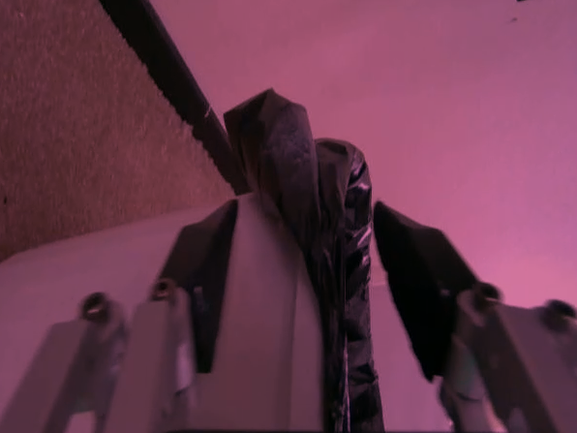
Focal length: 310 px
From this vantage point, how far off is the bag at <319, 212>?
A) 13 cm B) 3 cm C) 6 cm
A) 13 cm
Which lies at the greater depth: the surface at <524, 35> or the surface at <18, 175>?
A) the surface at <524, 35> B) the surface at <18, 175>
A) the surface at <524, 35>
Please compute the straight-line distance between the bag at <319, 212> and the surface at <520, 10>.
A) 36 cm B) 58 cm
A) 36 cm
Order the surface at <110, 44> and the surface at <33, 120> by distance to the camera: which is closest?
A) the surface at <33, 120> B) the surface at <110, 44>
A) the surface at <33, 120>
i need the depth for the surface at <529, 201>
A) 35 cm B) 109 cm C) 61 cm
C) 61 cm
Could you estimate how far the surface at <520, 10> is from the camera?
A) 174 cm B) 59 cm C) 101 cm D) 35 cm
D) 35 cm
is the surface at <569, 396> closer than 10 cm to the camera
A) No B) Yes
B) Yes
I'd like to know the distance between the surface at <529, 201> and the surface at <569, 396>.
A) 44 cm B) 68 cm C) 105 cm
B) 68 cm
